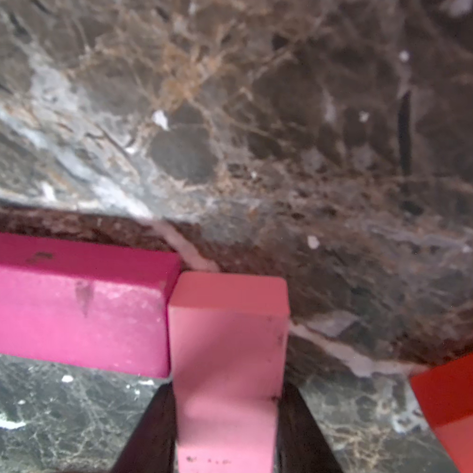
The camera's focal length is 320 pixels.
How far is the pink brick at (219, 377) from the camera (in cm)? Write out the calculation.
True size ~ 2.9 cm
Edge pixels: (171, 374), (283, 382)
Size in pixels = sqrt((283 - 171)**2 + (382 - 374)**2) = 112 px
Depth = focal length * true size / size in pixels = 320 * 2.9 / 112 = 8.3 cm
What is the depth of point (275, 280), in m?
0.08
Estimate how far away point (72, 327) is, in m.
0.08
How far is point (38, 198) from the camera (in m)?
0.09
